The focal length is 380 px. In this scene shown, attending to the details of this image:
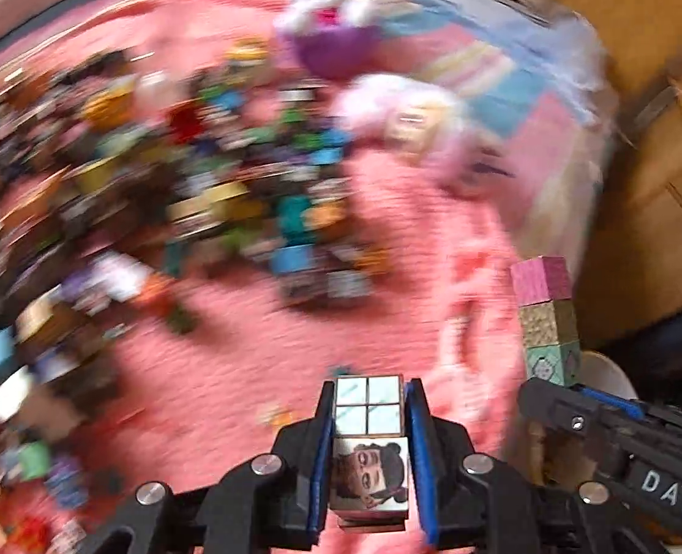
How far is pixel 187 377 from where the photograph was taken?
23.0cm

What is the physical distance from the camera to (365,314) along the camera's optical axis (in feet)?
0.911

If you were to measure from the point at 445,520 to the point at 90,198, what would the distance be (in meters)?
0.279

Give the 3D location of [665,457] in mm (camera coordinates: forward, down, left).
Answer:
(62, 46, -84)

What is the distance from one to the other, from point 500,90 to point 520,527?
61.3 cm

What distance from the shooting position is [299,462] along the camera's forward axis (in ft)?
0.265

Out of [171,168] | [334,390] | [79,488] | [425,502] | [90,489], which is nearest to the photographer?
[425,502]

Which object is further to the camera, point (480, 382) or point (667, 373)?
point (667, 373)

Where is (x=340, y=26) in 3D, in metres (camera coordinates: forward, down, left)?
(0.360, -0.284, 0.008)

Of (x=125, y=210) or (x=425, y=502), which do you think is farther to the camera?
(x=125, y=210)

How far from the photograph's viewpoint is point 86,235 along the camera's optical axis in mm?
248

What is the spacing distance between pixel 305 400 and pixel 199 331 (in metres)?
0.087

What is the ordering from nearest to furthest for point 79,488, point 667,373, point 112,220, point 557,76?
point 79,488
point 112,220
point 557,76
point 667,373

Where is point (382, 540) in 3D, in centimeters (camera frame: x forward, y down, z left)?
(19.0, 16.1, -2.3)

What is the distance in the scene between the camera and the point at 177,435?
209mm

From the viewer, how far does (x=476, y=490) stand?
6.7 cm

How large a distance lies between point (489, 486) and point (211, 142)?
0.330 m

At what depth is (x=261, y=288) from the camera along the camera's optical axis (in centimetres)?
27.3

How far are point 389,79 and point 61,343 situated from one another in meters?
0.357

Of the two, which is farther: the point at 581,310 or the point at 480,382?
the point at 581,310

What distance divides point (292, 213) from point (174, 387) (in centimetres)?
14.9

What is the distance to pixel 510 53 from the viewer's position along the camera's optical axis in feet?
1.983

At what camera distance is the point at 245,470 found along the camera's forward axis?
0.075 meters
